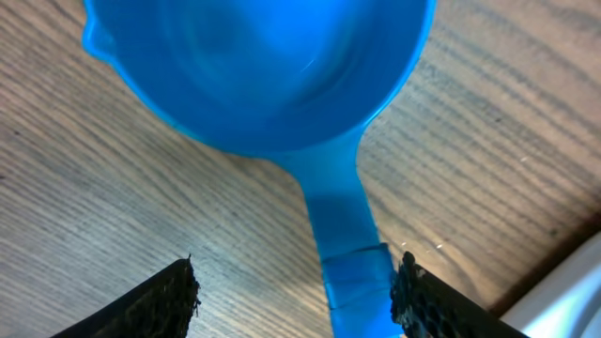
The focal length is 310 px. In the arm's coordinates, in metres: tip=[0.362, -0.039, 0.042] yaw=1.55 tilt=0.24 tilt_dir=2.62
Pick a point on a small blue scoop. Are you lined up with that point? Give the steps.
Small blue scoop: pixel (269, 75)
Where the gripper would land: (286, 215)
Gap right in the picture ≈ -0.007 m
Gap up in the picture ≈ 0.063 m
Picture right, in the arm's axes = (cos(yaw), sin(yaw)) = (cos(1.55), sin(1.55)) = (0.021, 1.000)
Picture up, in the arm's axes = (-sin(yaw), cos(yaw)) = (-1.000, 0.021)
Move = gap right × picture right + gap up × picture up = -0.007 × (0.021, 1.000) + 0.063 × (-1.000, 0.021) = (-0.063, -0.006) m
New position = tip + move = (0.362, -0.039) + (-0.063, -0.006) = (0.299, -0.045) m
Length of the move = √((-0.063)² + (-0.006)²) = 0.063 m
Lined up (within 0.02 m)? 0.063 ≥ 0.02, so no
